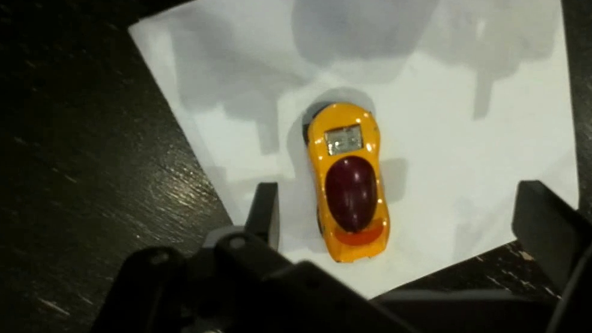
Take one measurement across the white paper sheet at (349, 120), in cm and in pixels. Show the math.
Real size ~ 16.7 cm
Opposite edges: (208, 177), (564, 36)
Size in the image = sqrt((564 - 208)**2 + (177 - 36)**2) = 383 px
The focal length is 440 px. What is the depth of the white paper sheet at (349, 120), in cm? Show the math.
Distance from the camera = focal length * real size / size in the image = 440 * 16.7 / 383 = 19.2 cm
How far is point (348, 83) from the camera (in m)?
0.18
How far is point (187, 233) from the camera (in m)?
0.20
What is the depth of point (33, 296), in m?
0.19
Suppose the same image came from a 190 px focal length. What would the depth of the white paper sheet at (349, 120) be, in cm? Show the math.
Distance from the camera = focal length * real size / size in the image = 190 * 16.7 / 383 = 8.3 cm
